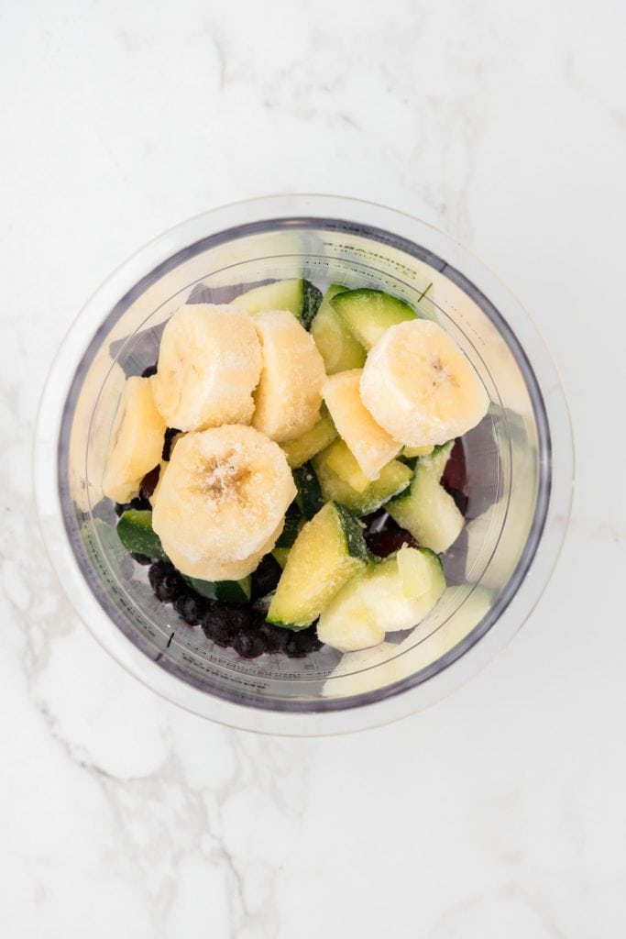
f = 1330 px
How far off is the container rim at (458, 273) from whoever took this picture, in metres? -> 0.281 metres
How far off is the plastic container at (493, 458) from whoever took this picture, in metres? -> 0.291 metres
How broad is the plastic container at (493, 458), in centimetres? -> 11.3 centimetres
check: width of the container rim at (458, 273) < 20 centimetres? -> yep
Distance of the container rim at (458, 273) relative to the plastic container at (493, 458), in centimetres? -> 4.1 centimetres
